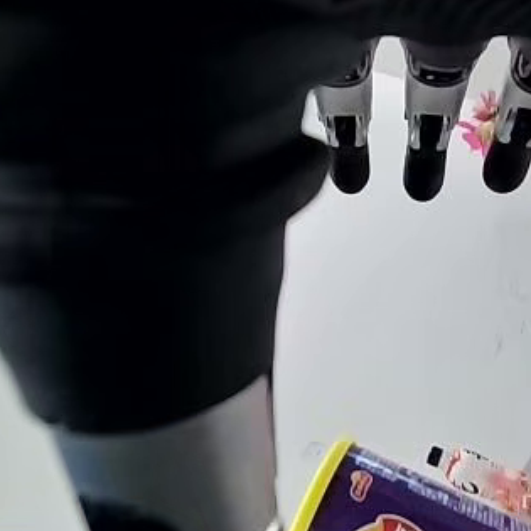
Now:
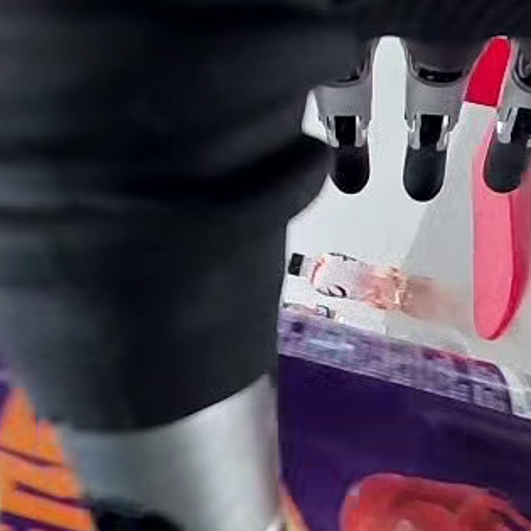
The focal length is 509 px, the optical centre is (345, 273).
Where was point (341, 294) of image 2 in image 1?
[473, 490]
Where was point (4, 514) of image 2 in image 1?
out of view
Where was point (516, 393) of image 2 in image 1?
out of view
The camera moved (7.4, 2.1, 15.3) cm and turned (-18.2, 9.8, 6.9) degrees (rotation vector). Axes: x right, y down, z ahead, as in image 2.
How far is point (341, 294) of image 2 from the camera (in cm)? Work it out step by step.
Same point in image 1: (473, 490)
Lens distortion: small
Without the rotation = (473, 490) rotated by (18.2, -9.8, -6.9) degrees = (390, 303)
Parallax in x = 390 − 341 = 49 px
Pixels from centre = 390 − 345 = 45 px
Depth = (focal length × move right − pixels from centre × move ahead) ÷ parallax = (509 × 7.4 − 45 × 15.3) ÷ 49 = (3766.6 − 688.5) ÷ 49 = 3078.1 ÷ 49 = 62.8 cm
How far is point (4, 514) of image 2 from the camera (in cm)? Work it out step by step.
Same point in image 1: out of view, so can't triangulate
Estimated depth ≈ 9.0 cm
